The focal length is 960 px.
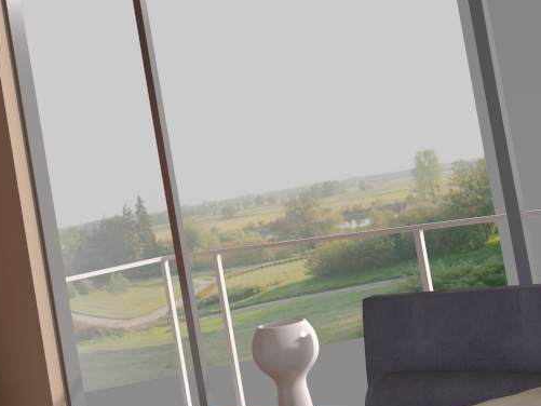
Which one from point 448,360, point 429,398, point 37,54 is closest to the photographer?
point 429,398

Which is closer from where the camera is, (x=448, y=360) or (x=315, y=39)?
(x=448, y=360)

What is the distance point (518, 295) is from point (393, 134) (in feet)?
65.8

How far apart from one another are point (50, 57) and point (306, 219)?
22.6 ft

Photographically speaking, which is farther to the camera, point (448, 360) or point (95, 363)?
point (95, 363)

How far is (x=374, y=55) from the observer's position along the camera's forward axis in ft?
73.9

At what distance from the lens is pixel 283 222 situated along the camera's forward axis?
22181 millimetres

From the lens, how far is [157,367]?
2178 centimetres

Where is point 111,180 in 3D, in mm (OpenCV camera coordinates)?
(-3587, -507, 21683)

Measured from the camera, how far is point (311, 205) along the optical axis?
22276 mm

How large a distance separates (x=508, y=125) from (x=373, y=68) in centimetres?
1965

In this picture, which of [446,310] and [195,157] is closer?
[446,310]

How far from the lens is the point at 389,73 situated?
22558 mm

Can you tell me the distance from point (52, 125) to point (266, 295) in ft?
20.3

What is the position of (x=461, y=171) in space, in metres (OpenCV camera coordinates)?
(4.55, -0.76, 22.76)

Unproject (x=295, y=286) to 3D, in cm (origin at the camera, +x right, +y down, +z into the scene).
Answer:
(57, 192, 2221)

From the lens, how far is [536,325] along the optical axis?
2663 mm

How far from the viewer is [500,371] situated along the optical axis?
2643mm

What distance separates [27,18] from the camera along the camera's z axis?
845 inches

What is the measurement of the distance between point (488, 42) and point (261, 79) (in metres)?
19.2

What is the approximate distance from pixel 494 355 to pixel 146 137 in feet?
63.8

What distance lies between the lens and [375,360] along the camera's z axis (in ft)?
9.97

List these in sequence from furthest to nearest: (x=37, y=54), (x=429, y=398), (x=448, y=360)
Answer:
(x=37, y=54) → (x=448, y=360) → (x=429, y=398)
